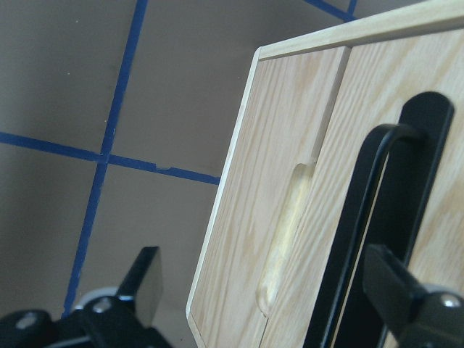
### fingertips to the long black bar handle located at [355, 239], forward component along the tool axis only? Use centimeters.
Around 0.6 centimeters

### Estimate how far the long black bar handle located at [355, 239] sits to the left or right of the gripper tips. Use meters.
Right: 0.045 meters

